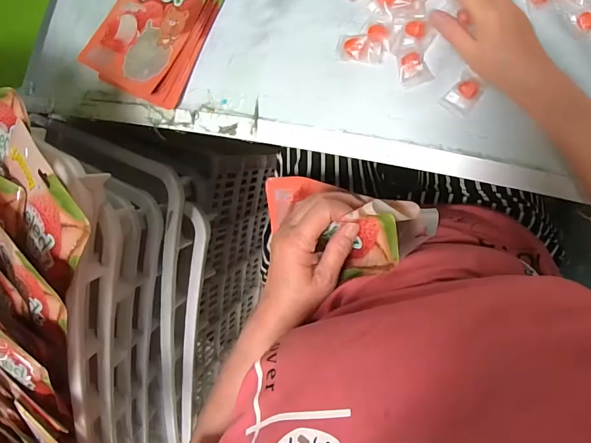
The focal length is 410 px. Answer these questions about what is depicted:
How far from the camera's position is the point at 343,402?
0.233 m

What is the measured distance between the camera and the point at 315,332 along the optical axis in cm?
28.7

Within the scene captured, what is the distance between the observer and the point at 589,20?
0.308m

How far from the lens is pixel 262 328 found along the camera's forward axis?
14.91 inches

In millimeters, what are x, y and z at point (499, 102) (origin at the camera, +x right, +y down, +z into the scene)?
(205, -126, 367)

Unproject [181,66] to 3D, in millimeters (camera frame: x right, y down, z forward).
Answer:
(-151, -181, 457)

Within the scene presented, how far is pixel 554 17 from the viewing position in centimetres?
33.0

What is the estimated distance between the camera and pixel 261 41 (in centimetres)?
43.1

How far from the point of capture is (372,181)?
552 mm

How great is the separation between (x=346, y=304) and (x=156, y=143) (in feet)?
1.647

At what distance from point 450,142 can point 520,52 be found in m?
0.126

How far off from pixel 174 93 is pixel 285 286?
0.897 feet

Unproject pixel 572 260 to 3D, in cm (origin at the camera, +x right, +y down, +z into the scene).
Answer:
(76.5, 11.6, 93.3)

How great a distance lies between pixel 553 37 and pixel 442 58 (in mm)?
130

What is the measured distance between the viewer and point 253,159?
0.895 meters

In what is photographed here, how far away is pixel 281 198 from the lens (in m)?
0.495
